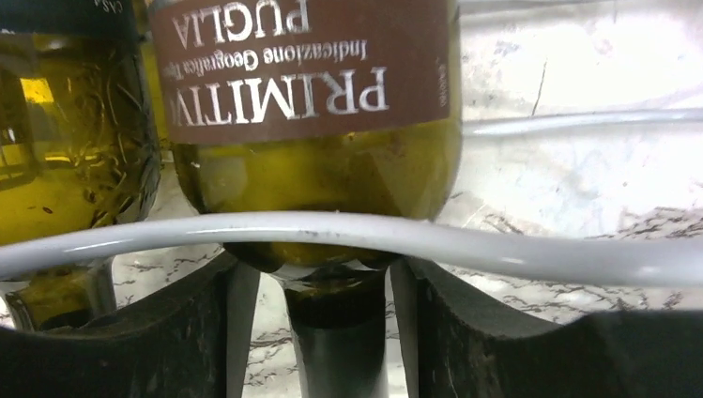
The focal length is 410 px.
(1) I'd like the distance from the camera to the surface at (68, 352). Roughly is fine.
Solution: About 5 centimeters.
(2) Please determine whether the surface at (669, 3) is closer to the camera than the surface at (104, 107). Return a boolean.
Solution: False
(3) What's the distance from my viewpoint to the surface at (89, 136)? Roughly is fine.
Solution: Approximately 10 centimeters.
